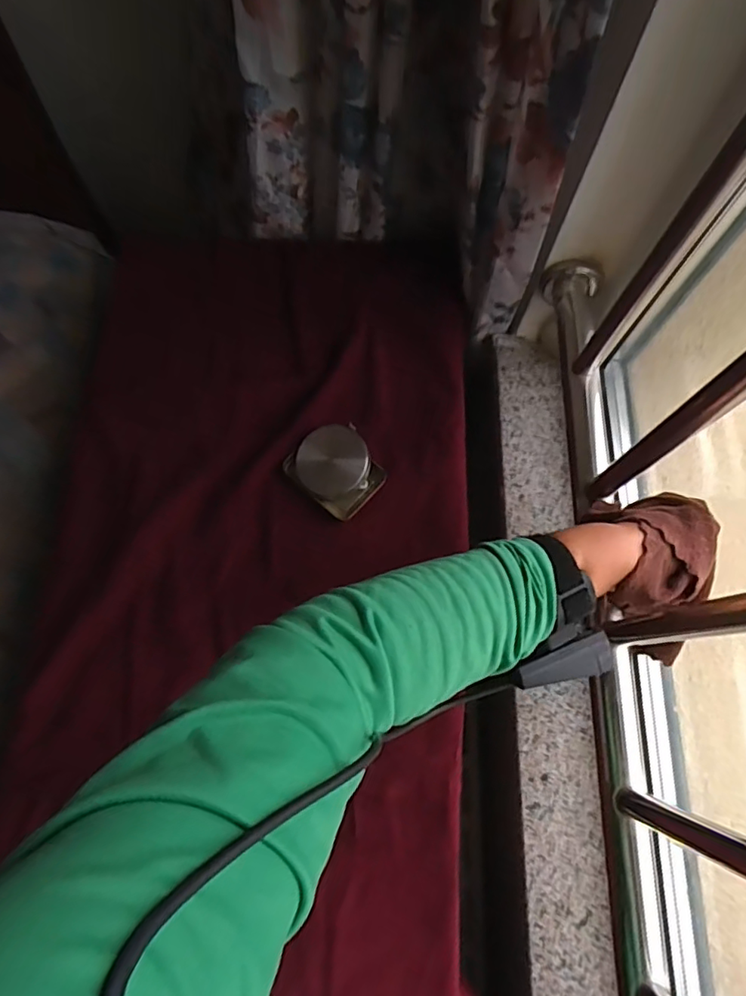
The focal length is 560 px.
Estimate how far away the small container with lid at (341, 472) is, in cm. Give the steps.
Edge pixels: (305, 436), (369, 500)
Physical span ≈ 9.7 cm
Span in the image = √((369 − 305)² + (500 − 436)²) = 91 px
Distance from the camera = focal length × physical span ÷ span in the image = 560 × 9.7 ÷ 91 = 59.7 cm
